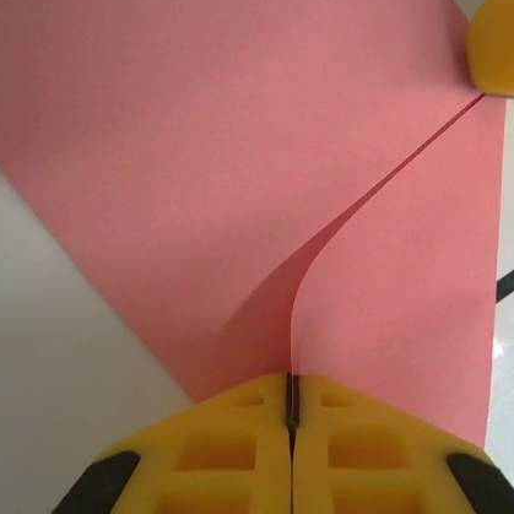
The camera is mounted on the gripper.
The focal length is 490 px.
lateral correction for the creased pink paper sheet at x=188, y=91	left
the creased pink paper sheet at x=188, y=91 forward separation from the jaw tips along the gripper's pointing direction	0.029 m
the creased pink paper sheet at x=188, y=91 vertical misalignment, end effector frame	0.053 m up
